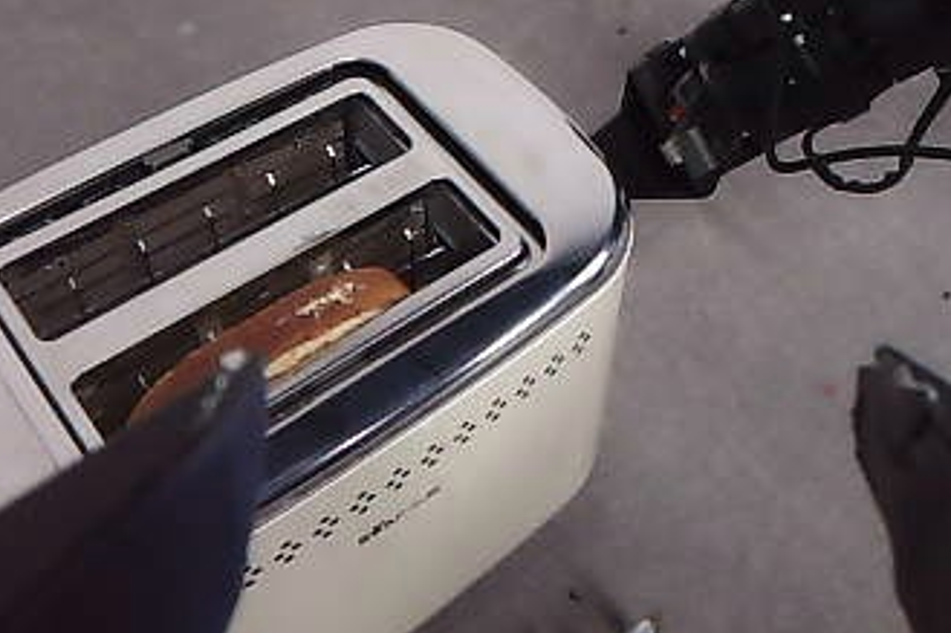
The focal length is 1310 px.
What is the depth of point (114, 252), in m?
0.457
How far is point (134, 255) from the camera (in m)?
0.462
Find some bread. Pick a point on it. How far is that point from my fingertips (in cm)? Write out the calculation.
Where the fingertips would meet: at (567, 396), depth ~ 13.3 cm
Bread: at (293, 330), depth ~ 42.8 cm
Ahead = object depth - fingertip depth = 42.8 - 13.3 = 29.5 cm
Right of the fingertips ~ -9.0 cm
Down from the fingertips ~ 3.8 cm
Total distance = sqrt(ahead**2 + right**2 + down**2) = sqrt(29.5**2 + (-9.0)**2 + 3.8**2) = 31.1 cm
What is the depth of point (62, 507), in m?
0.097
